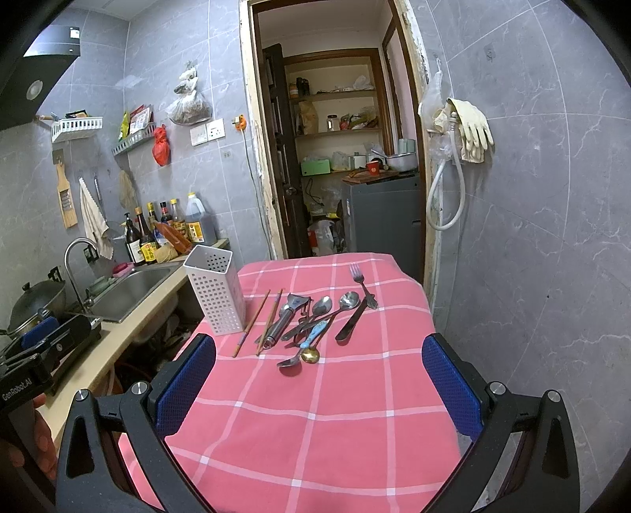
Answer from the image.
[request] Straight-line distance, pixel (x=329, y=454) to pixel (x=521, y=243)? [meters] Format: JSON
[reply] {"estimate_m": 0.713}
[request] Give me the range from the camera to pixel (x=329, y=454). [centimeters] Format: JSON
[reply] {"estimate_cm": 21.6}
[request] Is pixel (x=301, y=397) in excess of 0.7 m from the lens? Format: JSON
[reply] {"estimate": false}
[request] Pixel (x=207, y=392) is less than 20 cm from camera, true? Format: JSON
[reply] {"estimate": false}
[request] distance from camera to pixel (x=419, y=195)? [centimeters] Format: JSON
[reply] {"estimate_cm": 130.3}
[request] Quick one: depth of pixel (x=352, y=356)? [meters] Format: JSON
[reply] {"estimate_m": 0.363}
